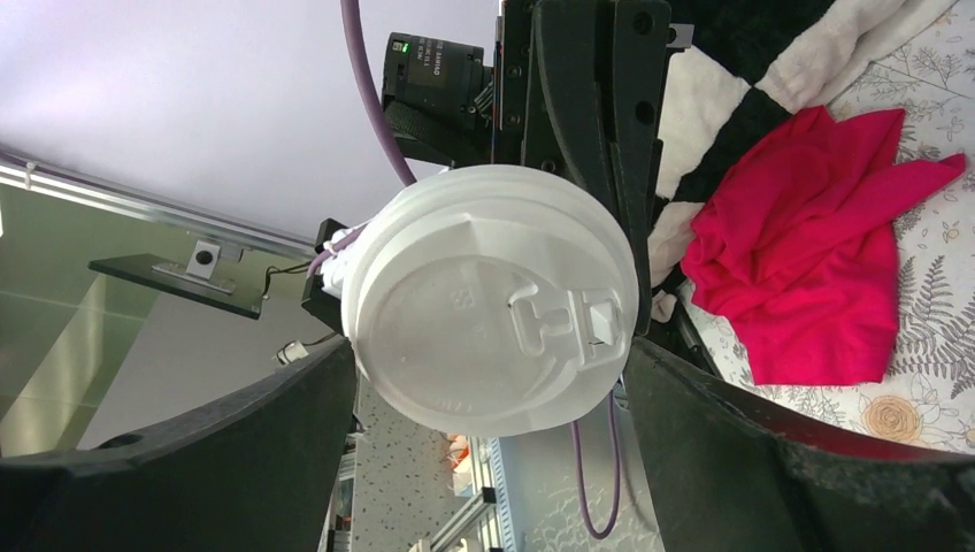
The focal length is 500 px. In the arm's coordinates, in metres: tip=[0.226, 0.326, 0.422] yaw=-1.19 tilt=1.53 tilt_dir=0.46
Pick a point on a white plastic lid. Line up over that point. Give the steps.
White plastic lid: pixel (489, 290)
Where the gripper would land: (489, 342)
Offset right in the image ~ 0.023 m
Offset up in the image ~ 0.001 m
Image right, in the arm's axes = (cos(yaw), sin(yaw)) = (cos(-1.19), sin(-1.19)) = (0.372, -0.928)
Image up, in the arm's axes = (-sin(yaw), cos(yaw)) = (0.928, 0.372)
Move = offset right * image right + offset up * image up = 0.023 * (0.372, -0.928) + 0.001 * (0.928, 0.372) = (0.009, -0.021) m
New position = tip + move = (0.226, 0.326) + (0.009, -0.021) = (0.235, 0.305) m
Distance to move = sqrt(0.009**2 + (-0.021)**2) = 0.023 m
Already lined up (within 0.02 m)? 0.023 >= 0.02, so no
